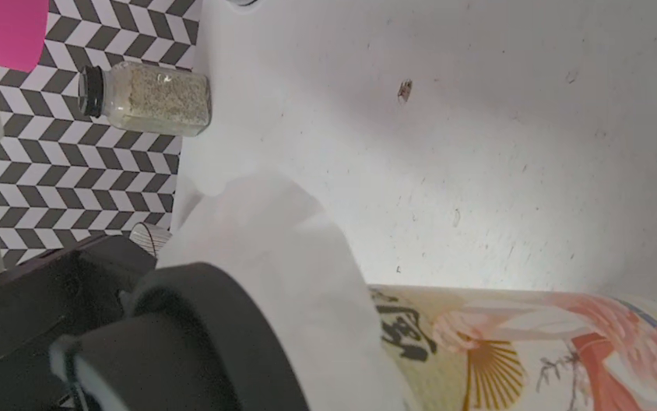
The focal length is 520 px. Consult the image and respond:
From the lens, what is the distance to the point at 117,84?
442 mm

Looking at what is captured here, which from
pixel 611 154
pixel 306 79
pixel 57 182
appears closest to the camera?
pixel 611 154

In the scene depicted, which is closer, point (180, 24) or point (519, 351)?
point (519, 351)

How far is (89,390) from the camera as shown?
0.079 metres

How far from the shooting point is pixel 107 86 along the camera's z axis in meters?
0.445

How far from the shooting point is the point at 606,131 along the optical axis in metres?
0.220

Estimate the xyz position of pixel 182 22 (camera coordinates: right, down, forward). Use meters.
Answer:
(-0.159, -0.183, 0.552)

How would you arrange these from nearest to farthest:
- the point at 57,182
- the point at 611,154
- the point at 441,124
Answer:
1. the point at 611,154
2. the point at 441,124
3. the point at 57,182

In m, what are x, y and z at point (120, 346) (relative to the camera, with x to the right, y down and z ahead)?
(-0.034, 0.021, 0.079)

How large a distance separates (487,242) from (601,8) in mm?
98

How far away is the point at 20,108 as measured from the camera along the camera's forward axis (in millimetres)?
497

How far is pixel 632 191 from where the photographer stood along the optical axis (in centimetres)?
21.2

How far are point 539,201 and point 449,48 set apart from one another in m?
0.085

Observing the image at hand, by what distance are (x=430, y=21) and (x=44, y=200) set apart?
0.466 meters

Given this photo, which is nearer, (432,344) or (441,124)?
(432,344)

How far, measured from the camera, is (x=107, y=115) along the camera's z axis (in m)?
0.454

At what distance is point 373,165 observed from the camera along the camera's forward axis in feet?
1.018

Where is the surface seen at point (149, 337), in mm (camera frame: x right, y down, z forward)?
(-29, 20, 80)

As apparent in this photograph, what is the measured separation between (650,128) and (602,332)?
0.090 m

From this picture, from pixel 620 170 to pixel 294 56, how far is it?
223 mm

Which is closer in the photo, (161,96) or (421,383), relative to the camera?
(421,383)

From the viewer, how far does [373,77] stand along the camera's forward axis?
0.313 metres

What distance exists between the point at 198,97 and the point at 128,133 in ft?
0.481
